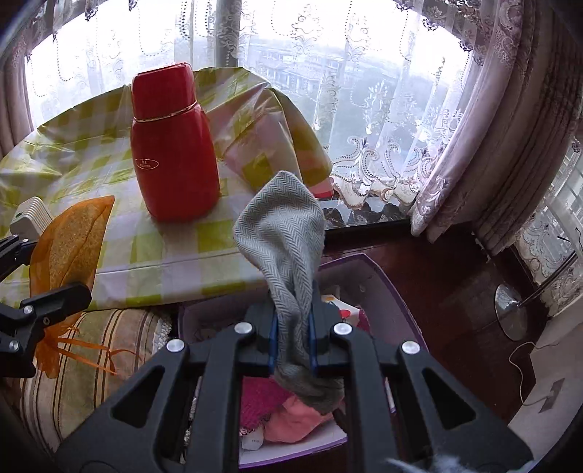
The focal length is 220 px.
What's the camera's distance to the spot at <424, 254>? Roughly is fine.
117 cm
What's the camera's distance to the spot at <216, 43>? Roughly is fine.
49 cm
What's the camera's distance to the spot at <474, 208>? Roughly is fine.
111 cm
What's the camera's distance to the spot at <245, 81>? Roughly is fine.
44 cm
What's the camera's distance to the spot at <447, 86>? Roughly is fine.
64 cm
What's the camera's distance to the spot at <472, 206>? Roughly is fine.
108 cm
